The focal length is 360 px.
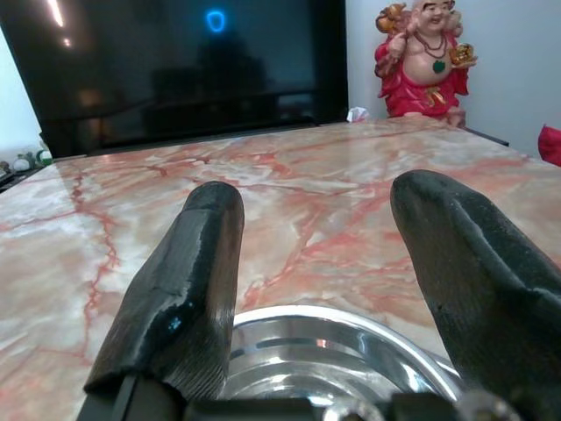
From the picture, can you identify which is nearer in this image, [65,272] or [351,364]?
[351,364]

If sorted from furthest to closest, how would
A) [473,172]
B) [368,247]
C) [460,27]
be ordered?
[460,27], [473,172], [368,247]

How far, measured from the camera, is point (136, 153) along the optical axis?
0.804 m

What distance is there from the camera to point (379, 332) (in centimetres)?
19.0

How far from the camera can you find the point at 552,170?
1.519 feet

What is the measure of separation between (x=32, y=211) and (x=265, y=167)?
37.0 cm

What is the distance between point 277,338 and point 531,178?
0.420 metres

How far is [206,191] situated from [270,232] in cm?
30.8

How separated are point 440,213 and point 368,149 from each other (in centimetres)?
58.3

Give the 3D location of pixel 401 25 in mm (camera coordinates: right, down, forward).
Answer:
(395, -579, 1124)

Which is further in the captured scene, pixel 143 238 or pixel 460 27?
pixel 460 27

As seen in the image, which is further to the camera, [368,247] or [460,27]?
[460,27]

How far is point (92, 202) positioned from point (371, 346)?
1.647ft

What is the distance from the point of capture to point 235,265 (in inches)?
3.44

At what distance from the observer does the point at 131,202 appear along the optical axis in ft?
1.737

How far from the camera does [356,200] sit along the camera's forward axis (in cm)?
44.5

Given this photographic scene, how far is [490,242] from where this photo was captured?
0.208 ft

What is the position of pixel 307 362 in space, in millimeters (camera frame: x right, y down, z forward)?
(16, 87, 197)

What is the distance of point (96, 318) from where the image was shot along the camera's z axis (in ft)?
0.974

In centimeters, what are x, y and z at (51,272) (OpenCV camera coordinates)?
(-24.0, 6.9, 37.4)

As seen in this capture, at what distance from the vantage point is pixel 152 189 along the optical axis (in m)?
0.571

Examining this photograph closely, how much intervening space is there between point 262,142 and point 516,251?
72.6cm

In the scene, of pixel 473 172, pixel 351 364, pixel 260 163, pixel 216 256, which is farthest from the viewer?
pixel 260 163
